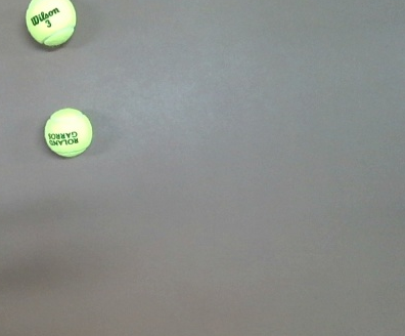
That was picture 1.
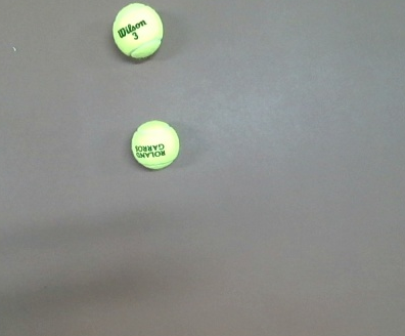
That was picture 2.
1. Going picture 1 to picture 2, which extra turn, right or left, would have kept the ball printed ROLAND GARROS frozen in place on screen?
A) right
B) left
A)
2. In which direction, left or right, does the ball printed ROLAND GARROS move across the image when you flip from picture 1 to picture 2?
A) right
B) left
A)
